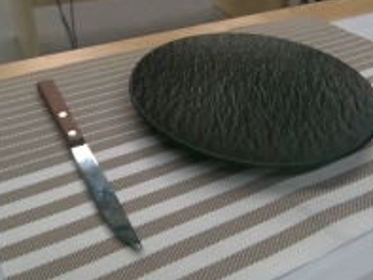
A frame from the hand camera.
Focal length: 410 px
Question: Quick check: how far is the striped mat seen at (x=224, y=223) from the knife seen at (x=88, y=165)?
Answer: 10 cm

Question: For this image, determine the depth of the striped mat seen at (x=224, y=223).
Answer: 26 cm

Question: Find the depth of the knife seen at (x=88, y=165).
Answer: 29 cm

Question: Give me the depth of the surface at (x=212, y=205).
Answer: 28 cm

Question: Which of these two is further from the camera: the surface at (x=233, y=205), the surface at (x=61, y=119)?
Answer: The surface at (x=61, y=119)

